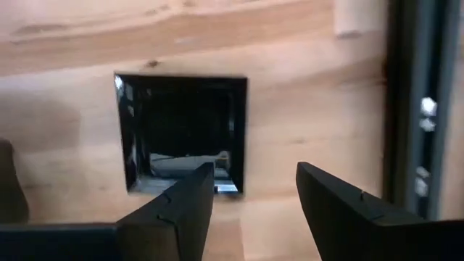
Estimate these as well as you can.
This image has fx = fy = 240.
Before approaching the square plate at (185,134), the arm must first move 4 centimeters left and 1 centimeter up.
